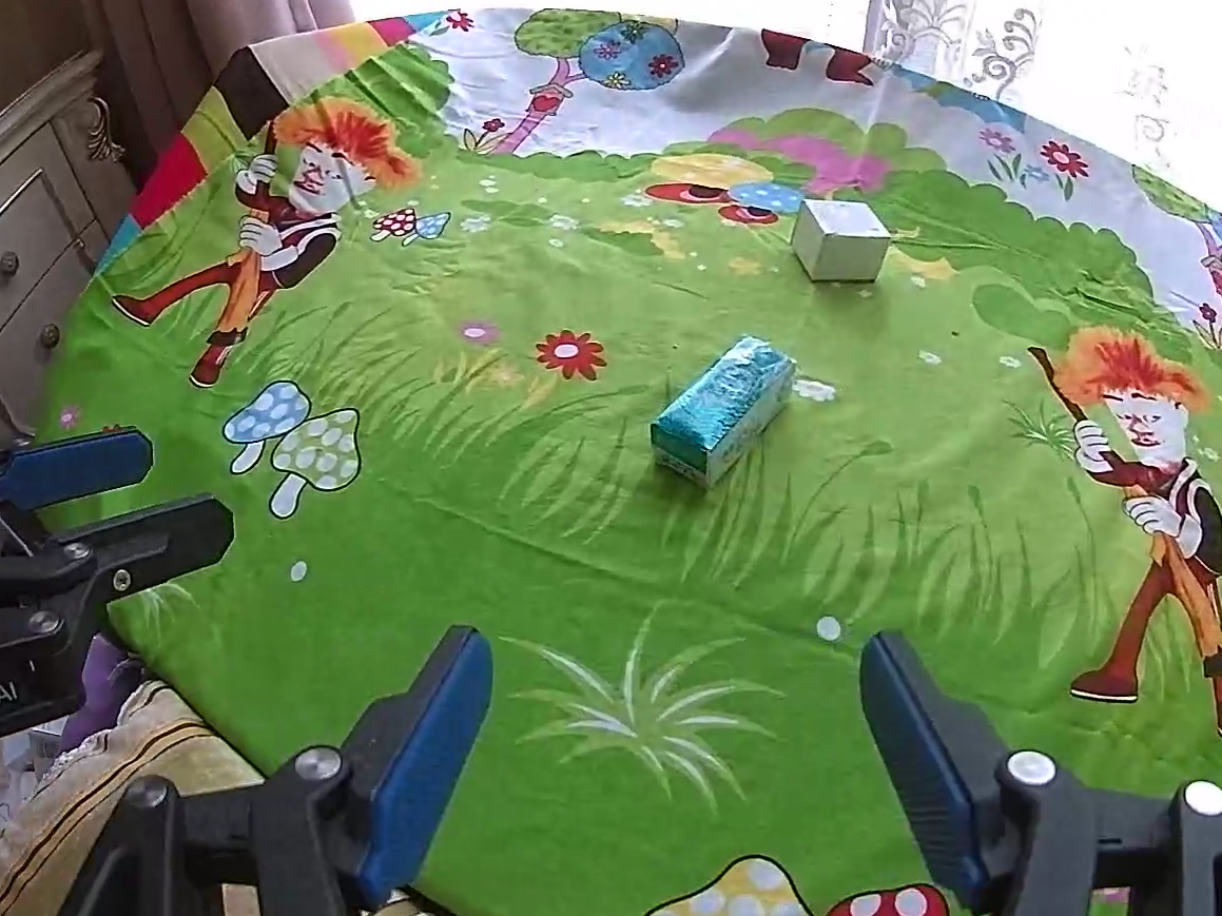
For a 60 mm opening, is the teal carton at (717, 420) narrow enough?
yes
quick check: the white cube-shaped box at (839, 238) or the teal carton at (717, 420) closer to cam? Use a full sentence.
Between the white cube-shaped box at (839, 238) and the teal carton at (717, 420), the one that comes first in depth is the teal carton.
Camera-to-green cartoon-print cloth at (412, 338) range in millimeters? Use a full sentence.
Seen from the camera, the green cartoon-print cloth at (412, 338) lies at a depth of 340 mm.
